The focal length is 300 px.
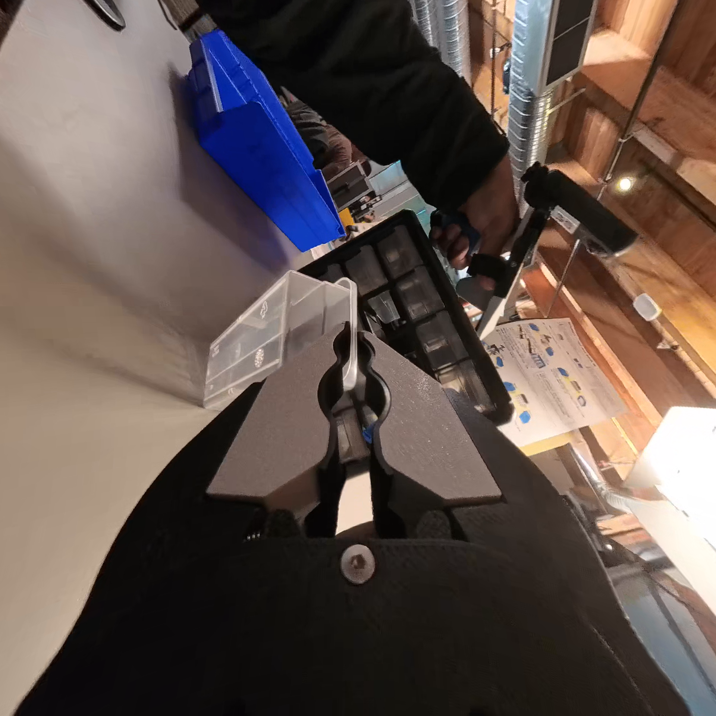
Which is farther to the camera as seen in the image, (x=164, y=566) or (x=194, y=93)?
(x=194, y=93)

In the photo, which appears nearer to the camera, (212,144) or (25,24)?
(25,24)

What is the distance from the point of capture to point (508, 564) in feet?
0.17

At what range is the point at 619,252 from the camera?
0.30 m

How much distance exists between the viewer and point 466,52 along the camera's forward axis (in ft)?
13.29

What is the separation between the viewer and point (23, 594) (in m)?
0.11

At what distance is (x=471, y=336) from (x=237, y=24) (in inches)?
12.96

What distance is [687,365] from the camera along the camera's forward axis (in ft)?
11.15

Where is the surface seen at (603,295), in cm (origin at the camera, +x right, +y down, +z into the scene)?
(342.5, -87.5, 418.3)

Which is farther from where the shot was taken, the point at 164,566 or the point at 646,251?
the point at 646,251

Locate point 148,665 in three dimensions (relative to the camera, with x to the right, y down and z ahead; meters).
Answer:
(-0.028, 0.041, 0.040)

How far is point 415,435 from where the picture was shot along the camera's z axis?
0.08 m

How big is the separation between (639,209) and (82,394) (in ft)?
14.71

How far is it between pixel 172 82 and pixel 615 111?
11.457ft

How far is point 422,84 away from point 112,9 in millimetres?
373

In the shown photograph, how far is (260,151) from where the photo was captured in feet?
1.42

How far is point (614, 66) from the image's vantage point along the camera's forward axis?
7.991 ft
